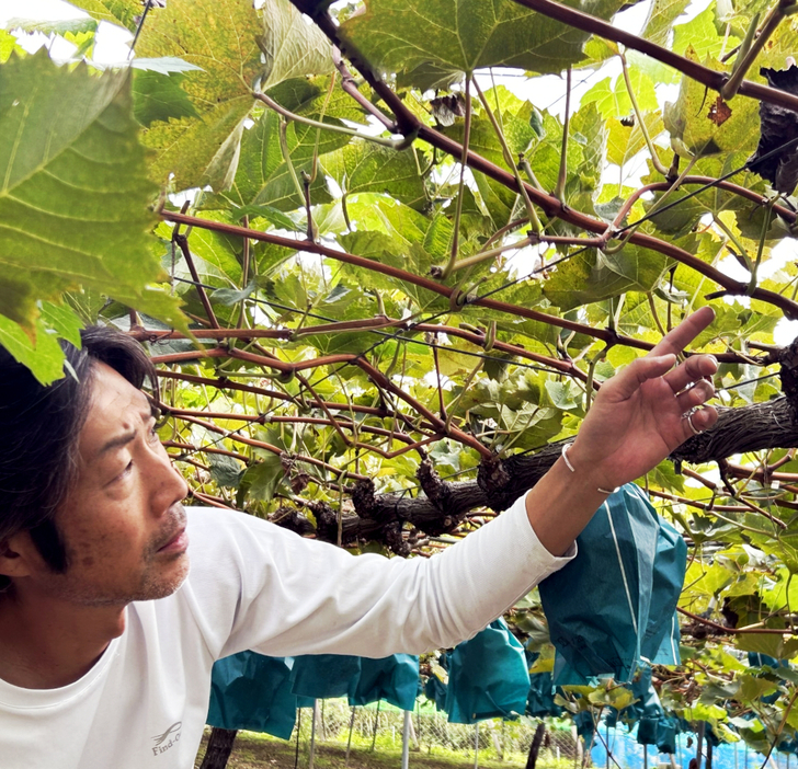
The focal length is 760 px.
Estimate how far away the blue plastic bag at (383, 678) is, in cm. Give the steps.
Edge pixels: (349, 689), (418, 689)
True size ≈ 25.4 cm
Apparent size = 418 − 349 = 69 px
Depth = focal length × true size ÷ apparent size = 760 × 25.4 ÷ 69 = 279.8 cm
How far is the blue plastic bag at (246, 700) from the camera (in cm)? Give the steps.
Edge pixels: (209, 698), (296, 697)
True size ≈ 28.9 cm
Apparent size = √((296 − 209)² + (698 − 697)²) = 87 px
Depth = focal length × true size ÷ apparent size = 760 × 28.9 ÷ 87 = 252.5 cm
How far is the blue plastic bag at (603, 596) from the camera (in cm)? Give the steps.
Edge pixels: (624, 485), (624, 681)
True size ≈ 26.5 cm
Apparent size = 681 − 485 = 196 px
Depth = focal length × true size ÷ apparent size = 760 × 26.5 ÷ 196 = 102.8 cm
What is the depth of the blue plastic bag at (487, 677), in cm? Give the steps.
Edge pixels: (497, 619), (496, 717)
True size ≈ 34.7 cm
Apparent size = √((497 − 496)² + (717 − 619)²) = 98 px
Depth = focal length × true size ÷ apparent size = 760 × 34.7 ÷ 98 = 269.1 cm
